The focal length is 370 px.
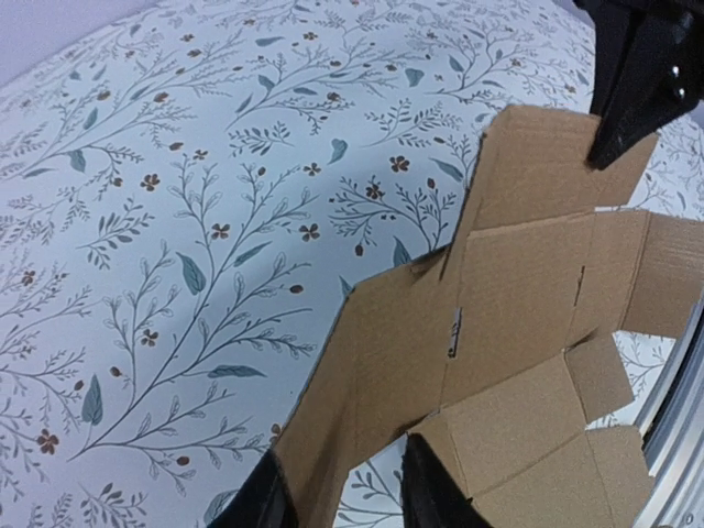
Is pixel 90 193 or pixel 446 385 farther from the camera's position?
pixel 90 193

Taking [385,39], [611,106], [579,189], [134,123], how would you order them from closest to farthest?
[611,106], [579,189], [134,123], [385,39]

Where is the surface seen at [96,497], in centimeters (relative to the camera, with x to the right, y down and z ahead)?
(-15.8, 14.9, 16.4)

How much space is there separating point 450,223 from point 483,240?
0.12 m

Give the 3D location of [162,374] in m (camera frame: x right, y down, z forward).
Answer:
(-0.115, 0.072, 0.204)

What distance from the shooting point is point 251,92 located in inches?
12.30

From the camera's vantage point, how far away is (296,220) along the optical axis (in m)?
0.26

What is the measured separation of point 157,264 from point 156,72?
0.23 meters

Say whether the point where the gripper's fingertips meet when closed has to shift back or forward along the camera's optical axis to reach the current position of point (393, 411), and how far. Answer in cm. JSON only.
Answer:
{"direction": "forward", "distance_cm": 7.2}

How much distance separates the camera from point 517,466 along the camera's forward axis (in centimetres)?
18.8

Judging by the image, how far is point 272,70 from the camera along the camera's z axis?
1.078 ft

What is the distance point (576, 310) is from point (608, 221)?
0.06m

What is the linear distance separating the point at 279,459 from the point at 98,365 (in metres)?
0.20

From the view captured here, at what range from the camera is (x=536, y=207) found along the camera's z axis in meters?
0.15

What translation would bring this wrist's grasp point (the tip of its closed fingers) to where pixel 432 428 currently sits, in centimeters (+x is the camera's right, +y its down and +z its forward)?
(4.7, 4.3, 10.0)

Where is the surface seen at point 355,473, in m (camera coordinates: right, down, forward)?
(0.004, 0.123, 0.191)

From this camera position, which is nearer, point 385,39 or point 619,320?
point 619,320

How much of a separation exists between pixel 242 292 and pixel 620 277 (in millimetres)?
260

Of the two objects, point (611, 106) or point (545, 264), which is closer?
point (611, 106)

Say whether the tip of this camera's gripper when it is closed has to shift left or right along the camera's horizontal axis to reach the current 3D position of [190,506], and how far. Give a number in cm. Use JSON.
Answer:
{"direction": "left", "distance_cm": 9.2}

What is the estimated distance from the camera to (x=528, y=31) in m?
0.42

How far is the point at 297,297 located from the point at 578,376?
20.0 centimetres

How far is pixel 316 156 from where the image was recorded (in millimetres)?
284

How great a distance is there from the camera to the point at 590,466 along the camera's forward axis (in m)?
0.19

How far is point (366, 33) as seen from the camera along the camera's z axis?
1.216ft

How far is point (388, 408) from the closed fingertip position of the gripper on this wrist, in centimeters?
7.1

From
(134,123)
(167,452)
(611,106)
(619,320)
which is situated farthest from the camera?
(134,123)
